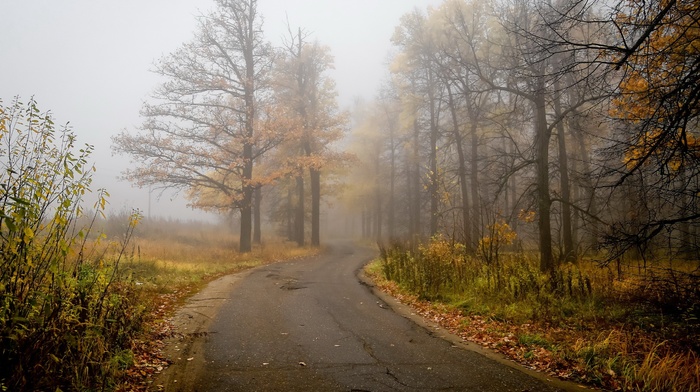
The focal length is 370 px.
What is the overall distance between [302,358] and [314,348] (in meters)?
0.42

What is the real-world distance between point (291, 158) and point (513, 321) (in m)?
16.6

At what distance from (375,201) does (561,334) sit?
29.5m

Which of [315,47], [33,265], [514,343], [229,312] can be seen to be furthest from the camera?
[315,47]

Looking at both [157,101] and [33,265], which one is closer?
[33,265]

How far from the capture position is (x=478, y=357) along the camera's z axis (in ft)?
17.5

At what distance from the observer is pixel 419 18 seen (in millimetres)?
19250

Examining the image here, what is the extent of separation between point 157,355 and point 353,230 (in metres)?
47.8

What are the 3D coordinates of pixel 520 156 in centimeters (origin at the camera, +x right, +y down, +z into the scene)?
(533, -123, 1148)

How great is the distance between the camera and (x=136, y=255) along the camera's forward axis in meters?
13.0

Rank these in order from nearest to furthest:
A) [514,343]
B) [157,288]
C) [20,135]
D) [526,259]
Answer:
1. [20,135]
2. [514,343]
3. [157,288]
4. [526,259]

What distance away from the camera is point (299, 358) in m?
5.11

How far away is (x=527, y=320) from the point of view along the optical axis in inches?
269

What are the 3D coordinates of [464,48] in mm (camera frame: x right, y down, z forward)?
(5413, -6974, 17375)

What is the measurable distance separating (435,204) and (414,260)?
9.93m

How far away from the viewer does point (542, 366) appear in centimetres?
498

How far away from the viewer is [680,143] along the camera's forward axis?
14.1ft

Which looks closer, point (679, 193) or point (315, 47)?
point (679, 193)

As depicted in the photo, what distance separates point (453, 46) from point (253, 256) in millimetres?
13079

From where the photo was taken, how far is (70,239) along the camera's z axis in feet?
11.6

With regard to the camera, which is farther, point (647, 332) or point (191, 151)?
point (191, 151)

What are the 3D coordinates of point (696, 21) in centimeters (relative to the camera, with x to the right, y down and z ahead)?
(385, -194, 409)

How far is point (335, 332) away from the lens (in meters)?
6.34
